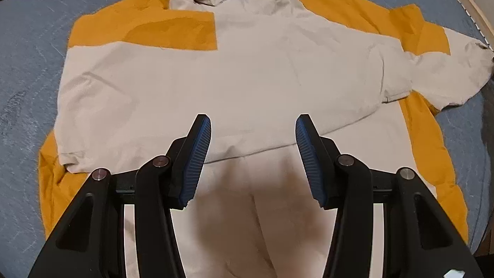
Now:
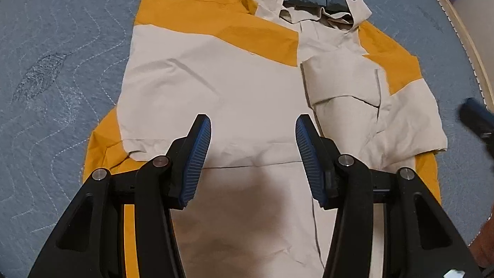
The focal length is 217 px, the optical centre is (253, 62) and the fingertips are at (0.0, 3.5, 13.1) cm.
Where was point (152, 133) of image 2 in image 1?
[79, 145]
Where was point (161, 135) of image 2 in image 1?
[86, 146]
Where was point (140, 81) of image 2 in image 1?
[66, 99]
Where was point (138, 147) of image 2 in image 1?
[70, 160]
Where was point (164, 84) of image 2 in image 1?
[83, 97]
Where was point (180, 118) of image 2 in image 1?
[98, 127]
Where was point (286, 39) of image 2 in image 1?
[199, 23]
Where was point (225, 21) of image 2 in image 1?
[134, 23]
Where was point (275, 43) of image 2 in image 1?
[185, 30]
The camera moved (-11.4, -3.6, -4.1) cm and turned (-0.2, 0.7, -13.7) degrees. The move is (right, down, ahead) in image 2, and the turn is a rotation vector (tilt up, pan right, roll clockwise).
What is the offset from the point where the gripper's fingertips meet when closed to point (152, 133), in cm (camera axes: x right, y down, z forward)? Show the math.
Match in image 1: (79, 145)
Lens distortion: too large to triangulate
Estimated depth ≈ 21.9 cm
Right of the camera ≈ -11.5 cm
Down from the camera ≈ 8.1 cm
Offset = (right, down, depth) - fingertips = (-11.5, 8.1, 21.9) - (0.0, 3.5, 13.1) = (-11.5, 4.6, 8.8) cm
Is that point where the fingertips would close? no
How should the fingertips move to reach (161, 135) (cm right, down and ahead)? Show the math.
Match in image 1: (86, 146)
Lens distortion: too large to triangulate
Estimated depth ≈ 22.1 cm
Right of the camera ≈ -10.4 cm
Down from the camera ≈ 8.3 cm
Offset = (right, down, depth) - fingertips = (-10.4, 8.3, 22.1) - (0.0, 3.5, 13.1) = (-10.4, 4.8, 9.0) cm
Is that point where the fingertips would close? no
